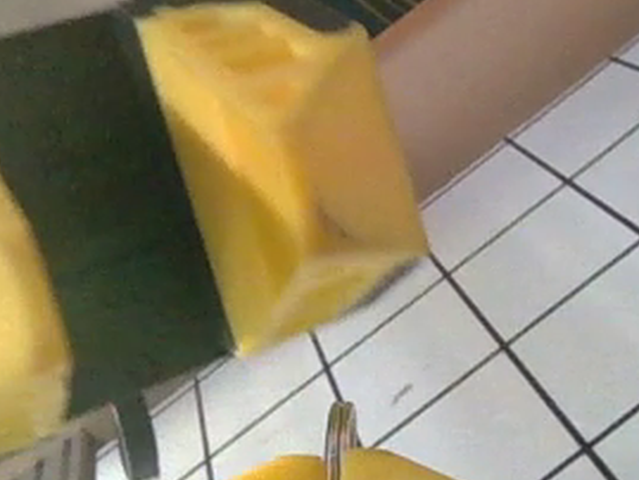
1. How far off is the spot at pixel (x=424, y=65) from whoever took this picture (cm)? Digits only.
73.1
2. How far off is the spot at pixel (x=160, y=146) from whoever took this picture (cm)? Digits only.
16.3
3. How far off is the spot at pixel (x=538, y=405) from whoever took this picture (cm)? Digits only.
48.1
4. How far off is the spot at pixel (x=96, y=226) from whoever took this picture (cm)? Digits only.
16.0
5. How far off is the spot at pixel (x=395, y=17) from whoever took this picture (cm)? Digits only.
71.7
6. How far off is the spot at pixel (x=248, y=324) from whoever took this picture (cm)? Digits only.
14.2
